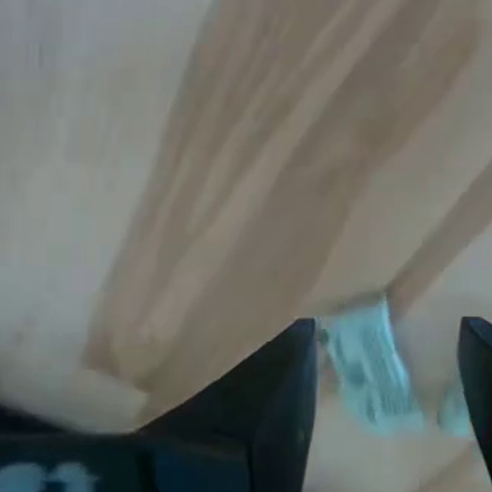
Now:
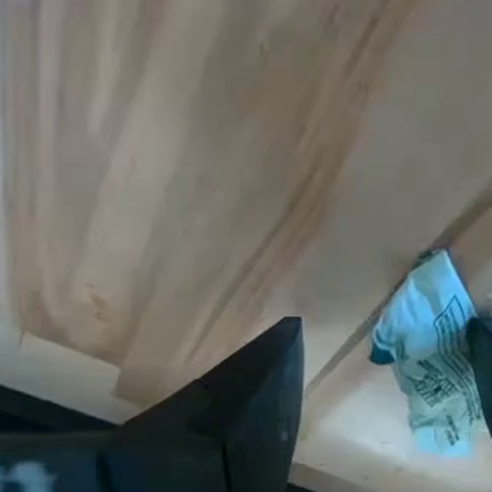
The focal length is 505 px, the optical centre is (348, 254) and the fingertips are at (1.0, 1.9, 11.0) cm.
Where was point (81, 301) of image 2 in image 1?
[143, 338]
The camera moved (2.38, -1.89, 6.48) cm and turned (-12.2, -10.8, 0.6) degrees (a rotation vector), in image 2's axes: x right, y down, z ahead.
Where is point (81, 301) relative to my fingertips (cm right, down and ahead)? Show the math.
In image 1: (143, 338)
Lens distortion: small
Corrected for the turn = (143, 338) rotated by (12.2, 10.8, -0.6) degrees = (249, 229)
Disparity in x = 249 − 81 = 168 px
Pixels from centre = 249 − 348 = -99 px
Depth = (focal length × move right − pixels from centre × move ahead) / disparity = (505 × 2.38 − (-99) × 6.48) / 168 = (1201.9 − (-641.52)) / 168 = 1843.42 / 168 = 11.0 cm
Right of the camera = (x − centre x) × depth / focal length = (81 − 348) × 11.0 / 505 = -5.8 cm
Down from the camera = (y − centre y) × depth / focal length = (301 − 254) × 11.0 / 505 = 1.0 cm
Offset = (right, down, depth) − fingertips = (-5.8, 1.0, 11.0) − (1.0, 1.9, 11.0) = (-6.8, -0.9, 0.0) cm
Between the fingers? no
